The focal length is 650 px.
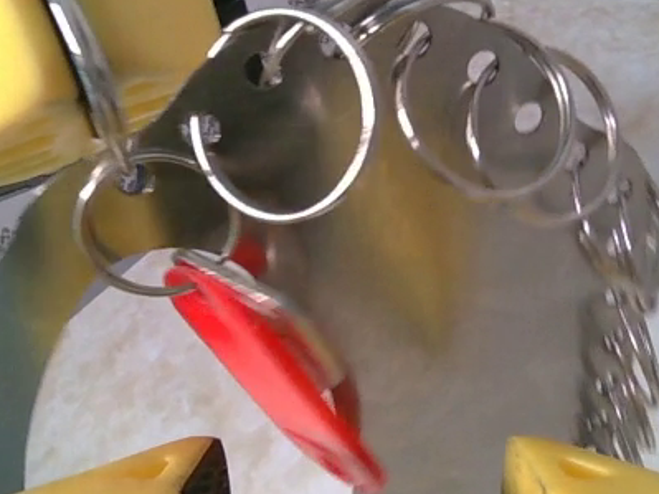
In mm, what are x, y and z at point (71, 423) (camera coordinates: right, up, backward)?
(-219, -150, -568)

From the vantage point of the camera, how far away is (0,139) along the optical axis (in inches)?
3.13

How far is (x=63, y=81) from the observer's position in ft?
0.238

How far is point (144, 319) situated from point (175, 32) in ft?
1.869

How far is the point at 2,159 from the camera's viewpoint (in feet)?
0.298

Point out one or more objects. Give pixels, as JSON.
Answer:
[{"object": "keyring", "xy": [274, 342]}]

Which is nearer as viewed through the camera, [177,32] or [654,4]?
[177,32]

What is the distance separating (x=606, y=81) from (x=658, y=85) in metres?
0.044

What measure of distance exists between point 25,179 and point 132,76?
0.043 meters

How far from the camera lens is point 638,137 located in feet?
1.451

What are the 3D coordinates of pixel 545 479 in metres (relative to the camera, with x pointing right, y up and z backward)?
(0.025, -0.027, -0.076)

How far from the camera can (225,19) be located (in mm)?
153

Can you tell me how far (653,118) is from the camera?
44.9 centimetres

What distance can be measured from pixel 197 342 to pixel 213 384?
0.196 ft

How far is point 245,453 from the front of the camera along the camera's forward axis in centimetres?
43.6

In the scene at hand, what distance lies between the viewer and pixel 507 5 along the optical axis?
690mm
